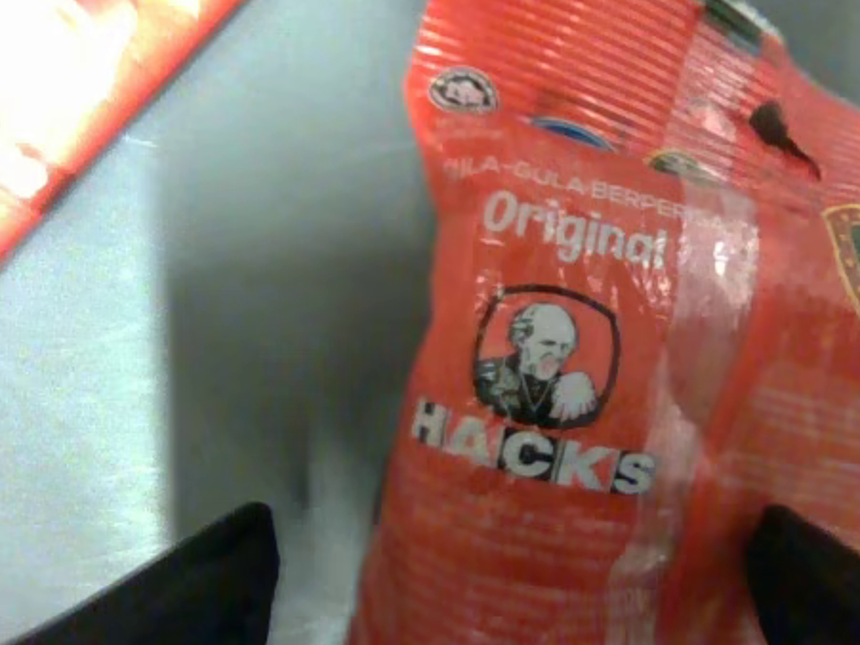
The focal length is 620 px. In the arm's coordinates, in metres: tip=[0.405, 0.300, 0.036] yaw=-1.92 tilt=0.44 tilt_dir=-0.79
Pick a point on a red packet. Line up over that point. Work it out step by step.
Red packet: at (35, 54)
Going straight down, the gripper lands at: (502, 538)
Gap right in the picture ≈ -0.063 m
Gap up in the picture ≈ 0.068 m
Picture right, in the arm's axes = (cos(yaw), sin(yaw)) = (cos(-1.92), sin(-1.92)) = (-0.342, -0.940)
Picture up, in the arm's axes = (-sin(yaw), cos(yaw)) = (0.940, -0.342)
Move = gap right · picture right + gap up · picture up = -0.063 · (-0.342, -0.940) + 0.068 · (0.940, -0.342) = (0.085, 0.036) m
New position = tip + move = (0.405, 0.300) + (0.085, 0.036) = (0.490, 0.336) m
Distance to move = √(0.085² + 0.036²) = 0.092 m
Lined up before the move (within 0.02 m)? 0.092 ≥ 0.02, so no
